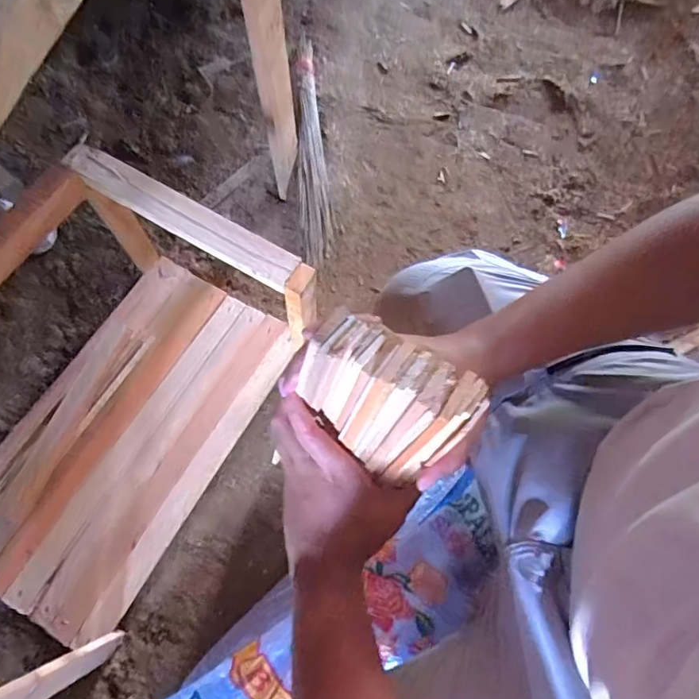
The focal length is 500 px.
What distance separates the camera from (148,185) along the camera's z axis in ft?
1.953

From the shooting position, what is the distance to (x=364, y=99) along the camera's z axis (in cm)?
103.0

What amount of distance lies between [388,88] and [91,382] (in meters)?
0.812

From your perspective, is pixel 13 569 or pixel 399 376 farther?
pixel 13 569

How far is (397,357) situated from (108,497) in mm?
597

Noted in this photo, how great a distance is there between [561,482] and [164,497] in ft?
1.793

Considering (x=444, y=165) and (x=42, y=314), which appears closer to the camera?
(x=42, y=314)

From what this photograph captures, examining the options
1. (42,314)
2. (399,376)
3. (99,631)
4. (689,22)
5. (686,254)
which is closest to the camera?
(399,376)

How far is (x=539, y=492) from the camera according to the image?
0.443m

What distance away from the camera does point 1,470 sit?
714mm

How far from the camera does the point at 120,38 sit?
105.1 cm

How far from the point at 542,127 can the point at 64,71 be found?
979 millimetres

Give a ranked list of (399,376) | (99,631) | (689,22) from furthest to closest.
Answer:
(689,22) > (99,631) > (399,376)

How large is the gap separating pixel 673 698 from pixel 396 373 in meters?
0.222

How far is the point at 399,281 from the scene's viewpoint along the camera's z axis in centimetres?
62.8

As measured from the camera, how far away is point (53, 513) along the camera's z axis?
0.712m

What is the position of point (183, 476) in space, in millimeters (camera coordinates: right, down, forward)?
(-243, 185, 741)

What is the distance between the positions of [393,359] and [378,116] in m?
0.860

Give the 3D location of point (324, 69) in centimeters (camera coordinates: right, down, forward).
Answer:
(-5.2, -58.7, 104.1)

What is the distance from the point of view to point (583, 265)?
0.436 metres

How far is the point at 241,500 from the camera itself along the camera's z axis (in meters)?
0.768

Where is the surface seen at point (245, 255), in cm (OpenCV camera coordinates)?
(-11.9, -10.8, 57.4)

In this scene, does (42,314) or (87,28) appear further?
(87,28)
